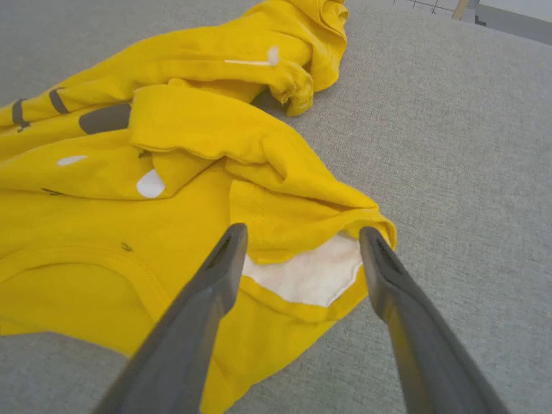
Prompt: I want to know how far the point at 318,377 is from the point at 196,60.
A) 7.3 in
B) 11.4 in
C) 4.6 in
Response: A)

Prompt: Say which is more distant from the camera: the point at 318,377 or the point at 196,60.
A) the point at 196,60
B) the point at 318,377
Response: A)

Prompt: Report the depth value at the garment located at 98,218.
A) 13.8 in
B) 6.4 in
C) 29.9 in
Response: B)

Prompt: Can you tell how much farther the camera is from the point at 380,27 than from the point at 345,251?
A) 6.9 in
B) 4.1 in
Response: B)

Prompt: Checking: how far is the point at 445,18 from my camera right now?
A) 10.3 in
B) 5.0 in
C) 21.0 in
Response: A)

